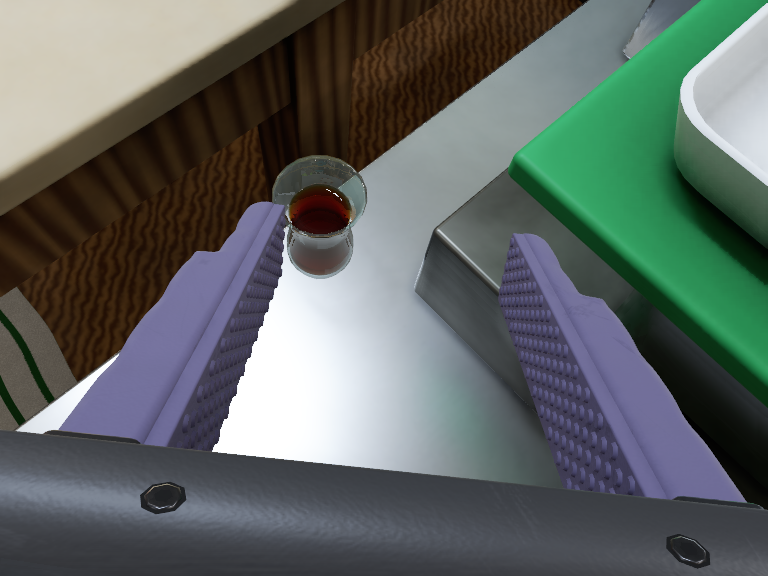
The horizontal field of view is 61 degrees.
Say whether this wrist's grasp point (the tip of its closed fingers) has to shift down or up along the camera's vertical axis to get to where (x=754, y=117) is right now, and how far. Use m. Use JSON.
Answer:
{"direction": "up", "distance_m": 0.062}

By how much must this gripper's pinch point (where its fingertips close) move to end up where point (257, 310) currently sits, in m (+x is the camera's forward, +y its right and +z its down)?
(-0.044, -0.036, 0.017)

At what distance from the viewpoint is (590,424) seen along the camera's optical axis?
12.2cm

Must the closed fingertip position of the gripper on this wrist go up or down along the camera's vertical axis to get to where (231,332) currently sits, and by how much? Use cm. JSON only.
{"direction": "down", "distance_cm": 2.0}

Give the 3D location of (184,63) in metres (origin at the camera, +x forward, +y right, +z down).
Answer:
(0.435, -0.134, -0.151)

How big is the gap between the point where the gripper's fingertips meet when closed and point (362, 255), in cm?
27.2

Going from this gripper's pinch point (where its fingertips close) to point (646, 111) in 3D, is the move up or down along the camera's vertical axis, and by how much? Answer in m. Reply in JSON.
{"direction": "up", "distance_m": 0.064}

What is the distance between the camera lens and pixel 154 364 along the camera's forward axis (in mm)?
112

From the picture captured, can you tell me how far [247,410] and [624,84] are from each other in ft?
0.972

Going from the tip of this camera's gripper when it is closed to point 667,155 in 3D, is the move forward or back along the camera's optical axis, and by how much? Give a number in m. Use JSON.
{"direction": "forward", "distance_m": 0.061}

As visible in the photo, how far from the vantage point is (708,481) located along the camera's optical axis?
0.333 ft

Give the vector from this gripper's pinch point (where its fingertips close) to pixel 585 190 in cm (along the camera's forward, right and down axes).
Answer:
(5.1, 7.7, -2.8)

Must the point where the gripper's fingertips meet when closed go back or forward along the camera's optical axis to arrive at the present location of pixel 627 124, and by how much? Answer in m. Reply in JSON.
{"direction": "forward", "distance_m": 0.066}

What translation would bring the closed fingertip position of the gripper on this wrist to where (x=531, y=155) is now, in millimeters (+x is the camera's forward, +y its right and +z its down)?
(55, 56, -43)

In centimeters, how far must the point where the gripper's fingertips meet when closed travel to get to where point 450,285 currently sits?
21.0

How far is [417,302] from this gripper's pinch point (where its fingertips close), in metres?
0.262

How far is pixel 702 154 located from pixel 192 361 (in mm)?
201

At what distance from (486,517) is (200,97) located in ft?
1.592

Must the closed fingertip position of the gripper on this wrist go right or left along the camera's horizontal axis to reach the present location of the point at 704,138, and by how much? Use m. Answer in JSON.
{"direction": "right", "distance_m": 0.109}

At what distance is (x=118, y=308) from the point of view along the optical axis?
1.041 m
